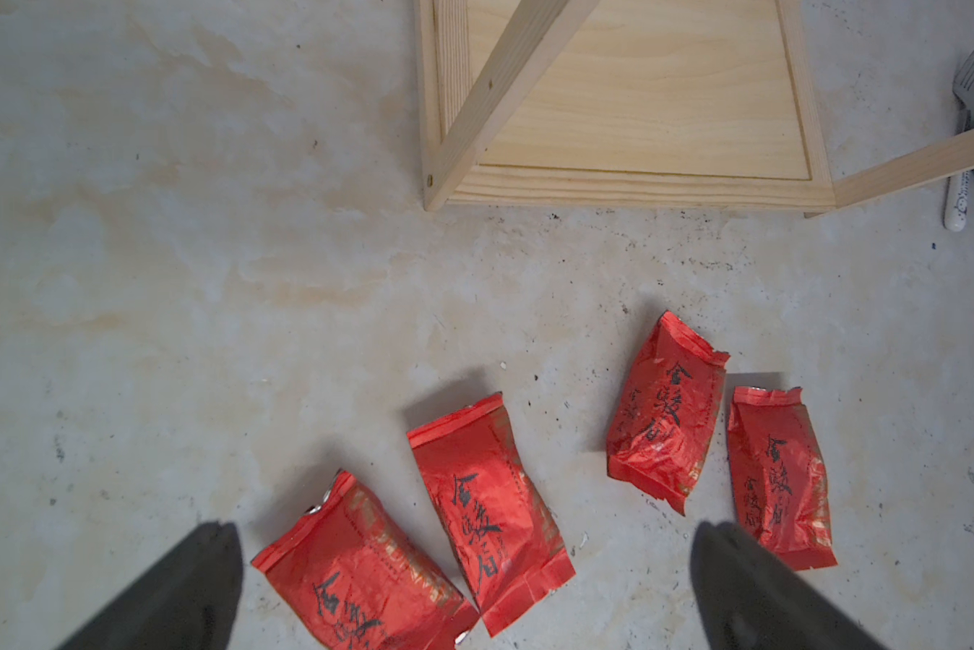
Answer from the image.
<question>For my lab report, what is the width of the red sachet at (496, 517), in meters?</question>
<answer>The red sachet at (496, 517): about 0.051 m.</answer>
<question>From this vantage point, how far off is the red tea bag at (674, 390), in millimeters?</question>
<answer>276 mm, roughly.</answer>
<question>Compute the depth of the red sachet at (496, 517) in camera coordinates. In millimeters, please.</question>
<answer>245 mm from the camera.</answer>
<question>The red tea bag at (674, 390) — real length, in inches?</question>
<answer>It comes to about 3.7 in.</answer>
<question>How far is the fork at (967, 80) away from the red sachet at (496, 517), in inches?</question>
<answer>The distance is about 22.8 in.</answer>
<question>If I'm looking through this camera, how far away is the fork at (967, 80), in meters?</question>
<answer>Estimated at 0.455 m.</answer>
